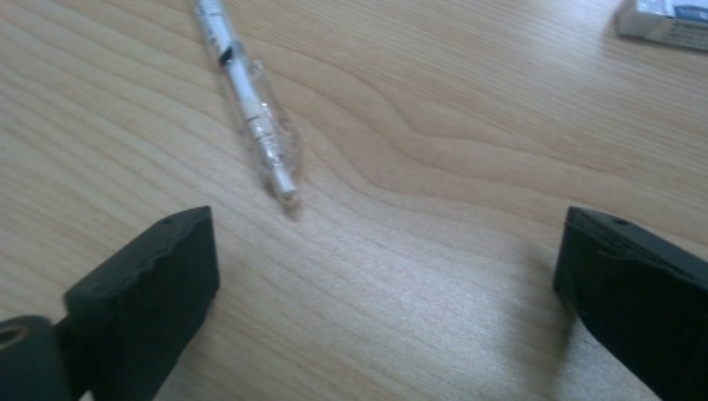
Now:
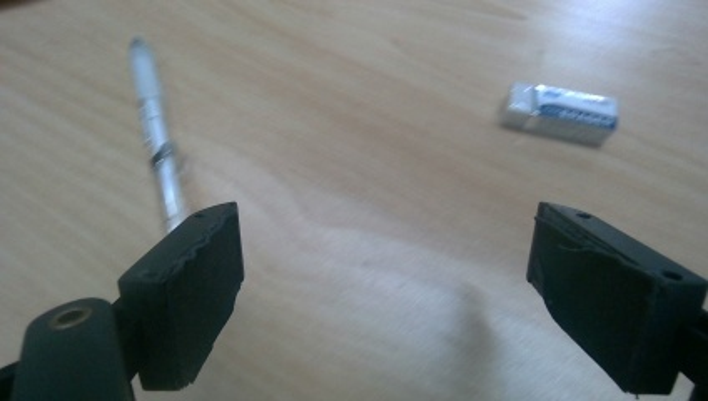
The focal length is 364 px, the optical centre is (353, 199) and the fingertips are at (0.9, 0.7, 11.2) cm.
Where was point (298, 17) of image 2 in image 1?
out of view
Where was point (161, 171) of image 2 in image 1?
[231, 72]
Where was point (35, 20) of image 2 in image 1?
out of view
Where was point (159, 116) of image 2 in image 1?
[221, 13]
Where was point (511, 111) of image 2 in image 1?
[637, 14]
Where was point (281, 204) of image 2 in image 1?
[376, 113]
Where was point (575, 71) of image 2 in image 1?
out of view
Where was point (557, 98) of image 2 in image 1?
[692, 0]
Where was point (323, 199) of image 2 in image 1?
[423, 109]
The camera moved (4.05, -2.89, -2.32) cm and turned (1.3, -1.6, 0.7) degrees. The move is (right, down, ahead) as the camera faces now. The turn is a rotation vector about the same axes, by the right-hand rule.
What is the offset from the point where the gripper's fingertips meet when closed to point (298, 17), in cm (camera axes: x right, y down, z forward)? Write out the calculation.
Match in image 1: out of view, so can't triangulate
Depth ≈ 20.6 cm
Right of the camera = (x − centre x) × depth ÷ focal length = (298 − 353) × 20.6 ÷ 364 = -3.1 cm
Down from the camera = (y − centre y) × depth ÷ focal length = (17 − 199) × 20.6 ÷ 364 = -10.3 cm
Offset = (right, down, depth) − fingertips = (-3.1, -10.3, 20.6) − (0.9, 0.7, 11.2) = (-4.0, -11.0, 9.4) cm
Would the fingertips close on that exact spot? no
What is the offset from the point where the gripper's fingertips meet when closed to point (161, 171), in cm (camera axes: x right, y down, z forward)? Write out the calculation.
Match in image 1: (231, 72)
Lens distortion: small
With the camera's turn undone = (231, 72) rotated by (-1.3, 1.6, -0.7) degrees = (242, 84)
Shift in y = 84 − 171 = -87 px
Pixels from centre = 84 − 199 = -115 px
Depth = (focal length × move down − pixels from centre × move ahead) ÷ shift = (364 × (-2.89) − (-115) × (-2.32)) ÷ (-87) = (-1051.96 − 266.8) ÷ (-87) = -1318.76 ÷ (-87) = 15.2 cm
Right of the camera = (x − centre x) × depth ÷ focal length = (161 − 353) × 15.2 ÷ 364 = -8.0 cm
Down from the camera = (y − centre y) × depth ÷ focal length = (171 − 199) × 15.2 ÷ 364 = -1.2 cm
Offset = (right, down, depth) − fingertips = (-8.0, -1.2, 15.2) − (0.9, 0.7, 11.2) = (-8.9, -1.9, 4.0) cm
Would the fingertips close on that exact spot? no
